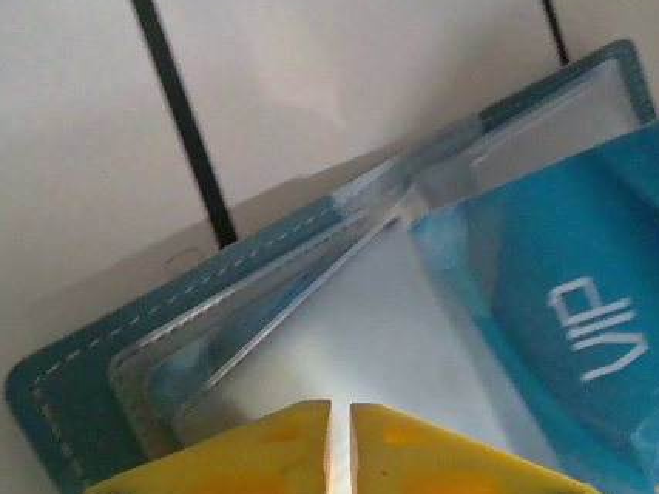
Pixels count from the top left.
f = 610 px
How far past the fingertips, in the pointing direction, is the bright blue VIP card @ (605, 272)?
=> 0.02 meters
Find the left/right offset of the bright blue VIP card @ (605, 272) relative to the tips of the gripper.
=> 0.05 meters to the right
